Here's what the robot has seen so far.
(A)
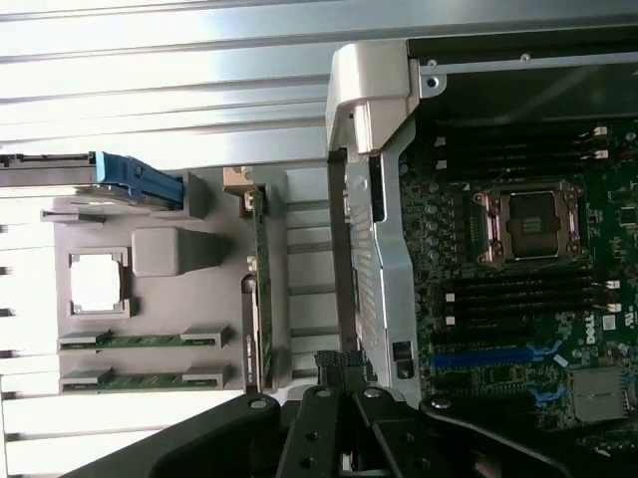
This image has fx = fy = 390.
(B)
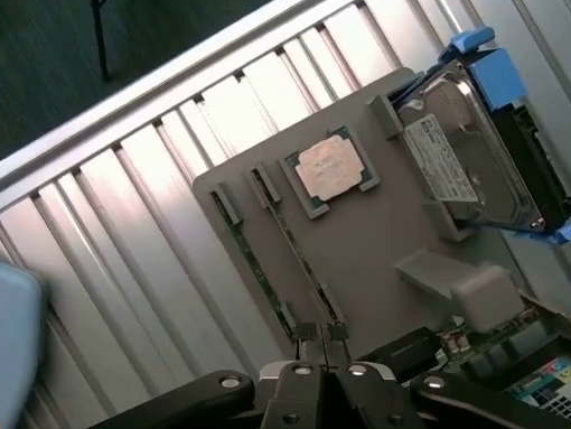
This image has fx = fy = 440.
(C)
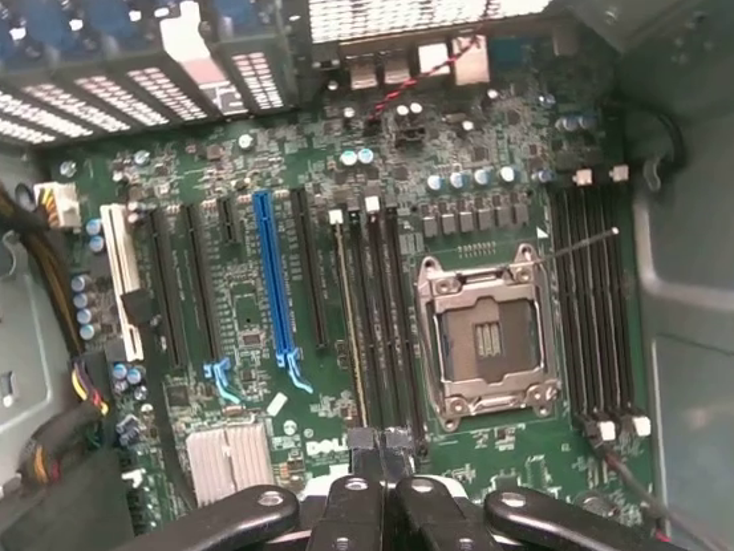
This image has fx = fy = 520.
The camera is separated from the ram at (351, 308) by 11.7 inches.
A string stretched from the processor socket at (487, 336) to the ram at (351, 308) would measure 3.2 inches.
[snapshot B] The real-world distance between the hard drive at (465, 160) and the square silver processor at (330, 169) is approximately 4.5 inches.
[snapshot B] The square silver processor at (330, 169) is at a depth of 13.8 inches.
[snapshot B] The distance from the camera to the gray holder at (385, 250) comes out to 14.4 inches.
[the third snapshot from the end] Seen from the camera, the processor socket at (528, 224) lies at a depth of 13.9 inches.
